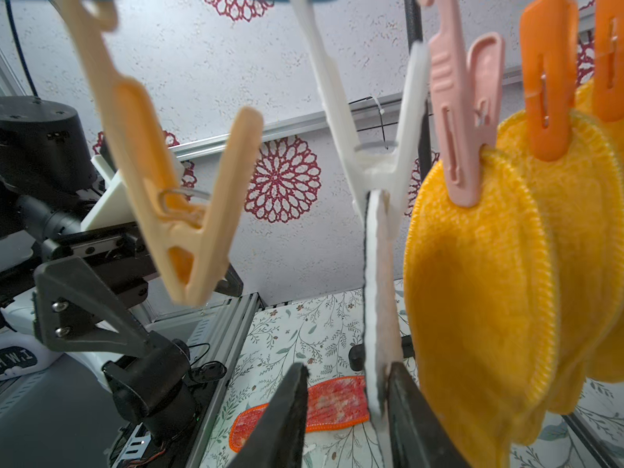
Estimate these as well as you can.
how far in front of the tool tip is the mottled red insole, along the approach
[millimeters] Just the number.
172

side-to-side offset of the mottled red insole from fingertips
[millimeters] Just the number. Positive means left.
15

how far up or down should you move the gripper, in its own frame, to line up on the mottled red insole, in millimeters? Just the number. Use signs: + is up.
-298

